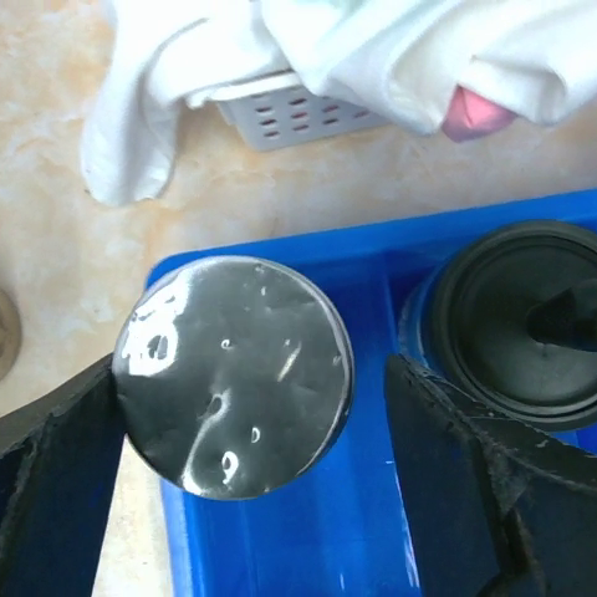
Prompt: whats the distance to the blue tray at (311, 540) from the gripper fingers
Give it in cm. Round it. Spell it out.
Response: Fifteen centimetres

